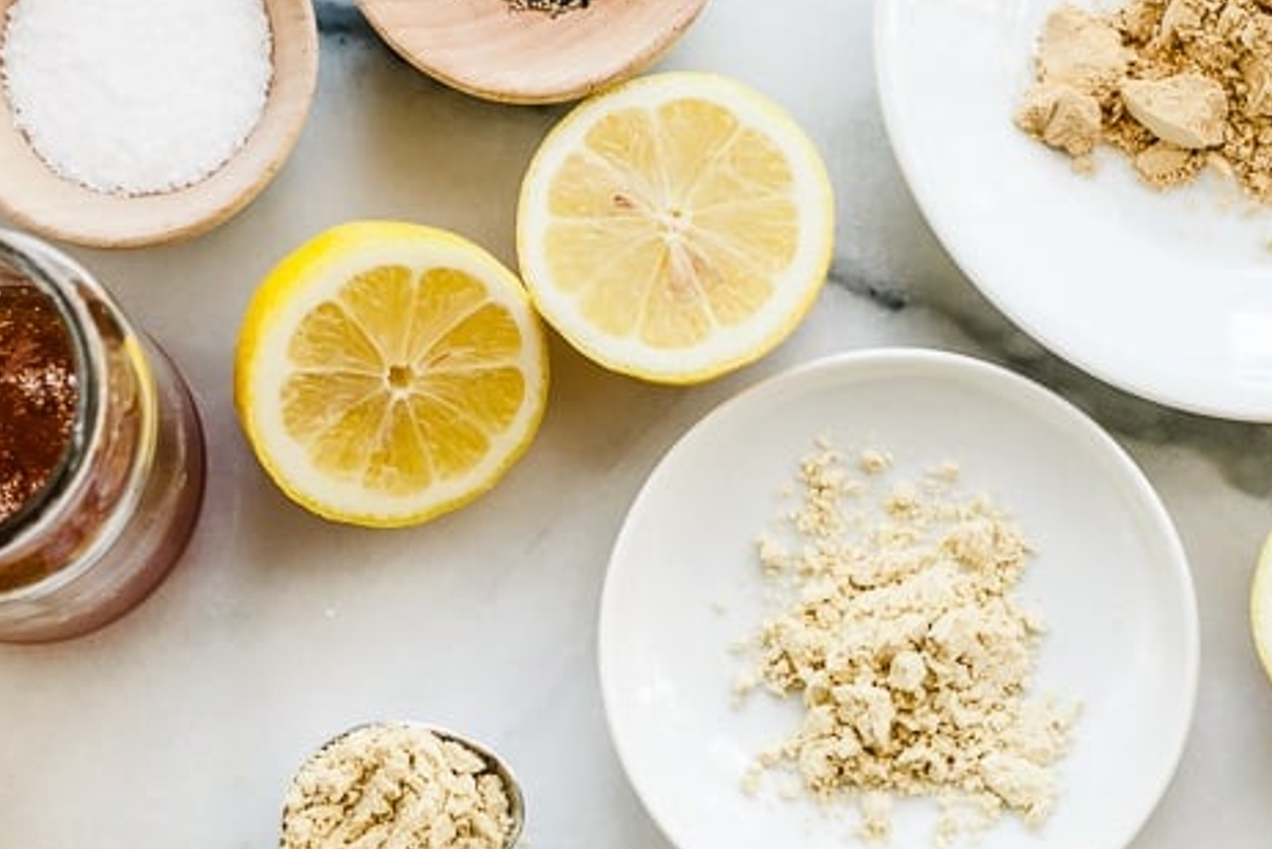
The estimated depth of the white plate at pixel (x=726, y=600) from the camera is 60.1 centimeters.
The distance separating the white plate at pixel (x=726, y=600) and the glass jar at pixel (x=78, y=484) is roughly 13.0 centimeters.
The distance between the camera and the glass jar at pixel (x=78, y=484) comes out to 53.3 centimeters.
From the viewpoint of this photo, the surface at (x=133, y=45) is 58.5 centimeters away.
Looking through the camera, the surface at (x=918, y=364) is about 59.3 centimeters away.
